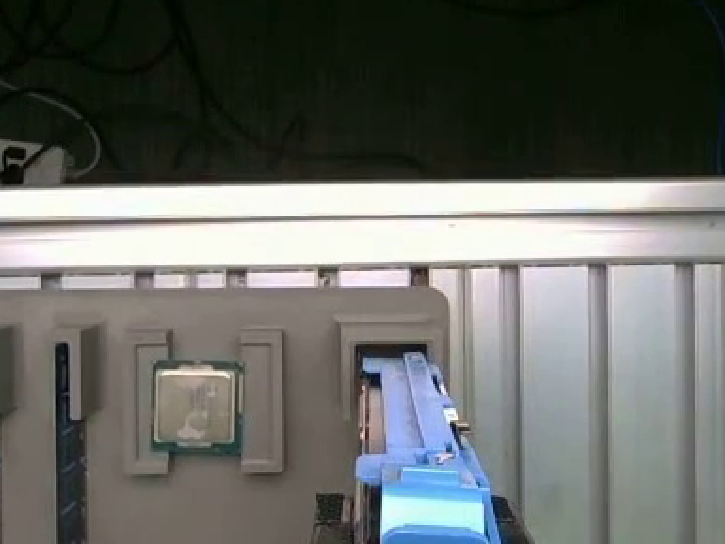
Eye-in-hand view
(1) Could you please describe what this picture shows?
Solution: A grey moulded holder with computer parts in it, including a processor chip and a component with a blue plastic frame, rests on a ribbed metal surface, with a dark area and loose cables beyond its edge.
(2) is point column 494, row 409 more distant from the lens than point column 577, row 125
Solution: no
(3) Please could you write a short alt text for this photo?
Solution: Computer parts in a grey holder on a ribbed metal surface.
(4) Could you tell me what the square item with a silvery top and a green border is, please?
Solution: A computer processor chip
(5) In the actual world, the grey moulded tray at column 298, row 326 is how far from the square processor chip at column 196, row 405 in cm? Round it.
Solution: 5 cm
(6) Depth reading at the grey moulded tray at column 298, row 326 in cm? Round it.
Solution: 32 cm
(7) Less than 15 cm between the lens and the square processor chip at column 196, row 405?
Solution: no
